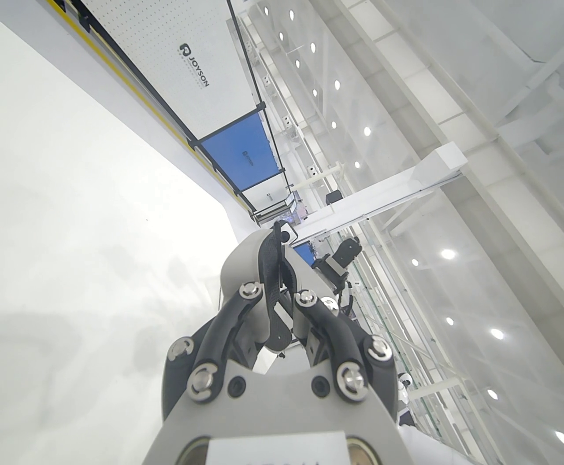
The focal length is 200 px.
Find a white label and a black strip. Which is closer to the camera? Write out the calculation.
White label: at (312, 448), depth: about 4.7 cm
Black strip: at (261, 105), depth: about 210.3 cm
Compare the depths: 4.7 < 210.3
Answer: white label
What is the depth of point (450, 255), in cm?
318.3
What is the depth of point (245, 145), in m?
2.45
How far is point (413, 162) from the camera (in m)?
3.12
